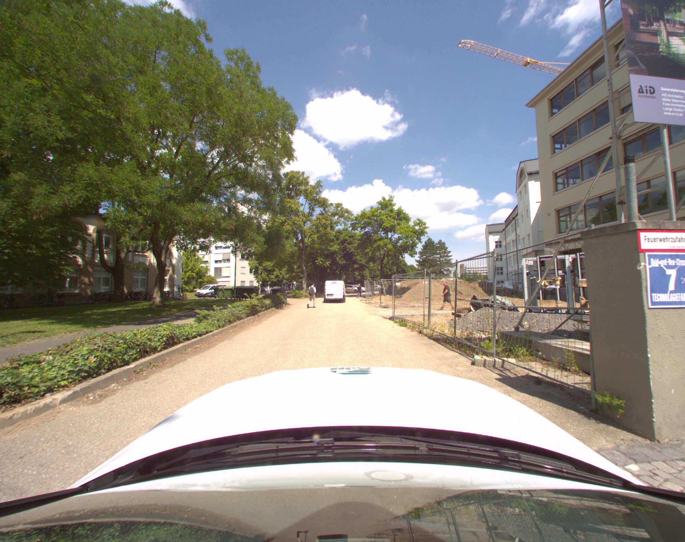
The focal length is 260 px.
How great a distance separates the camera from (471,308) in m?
11.0

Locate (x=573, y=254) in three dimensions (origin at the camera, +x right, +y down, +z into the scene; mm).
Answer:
(21281, -1407, 24163)

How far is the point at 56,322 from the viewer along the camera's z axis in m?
9.33

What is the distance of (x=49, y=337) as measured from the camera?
6946mm

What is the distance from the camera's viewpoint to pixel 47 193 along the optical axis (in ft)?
21.9

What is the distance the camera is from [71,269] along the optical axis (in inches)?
447

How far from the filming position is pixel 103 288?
23.2 metres

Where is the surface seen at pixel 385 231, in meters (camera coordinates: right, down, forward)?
(4.18, -4.10, 27.86)

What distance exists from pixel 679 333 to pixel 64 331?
12.7m

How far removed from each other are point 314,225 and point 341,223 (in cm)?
476

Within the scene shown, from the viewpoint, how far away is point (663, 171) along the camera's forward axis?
336cm

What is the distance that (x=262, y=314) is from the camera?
41.3 feet

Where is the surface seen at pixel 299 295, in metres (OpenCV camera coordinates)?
(-5.32, 2.84, 28.50)

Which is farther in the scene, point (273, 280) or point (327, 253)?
point (273, 280)

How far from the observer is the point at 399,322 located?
1001cm

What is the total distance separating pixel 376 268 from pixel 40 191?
61.3 metres

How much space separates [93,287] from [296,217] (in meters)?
18.9

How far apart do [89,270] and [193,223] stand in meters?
20.9

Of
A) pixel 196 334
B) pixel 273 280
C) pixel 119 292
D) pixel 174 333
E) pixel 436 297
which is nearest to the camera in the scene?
pixel 174 333

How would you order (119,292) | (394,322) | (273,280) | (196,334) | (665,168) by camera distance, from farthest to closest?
(273,280) > (119,292) > (394,322) > (196,334) > (665,168)

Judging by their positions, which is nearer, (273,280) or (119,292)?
(119,292)

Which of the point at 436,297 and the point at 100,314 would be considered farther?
the point at 436,297

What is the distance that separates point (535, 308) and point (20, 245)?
618 inches
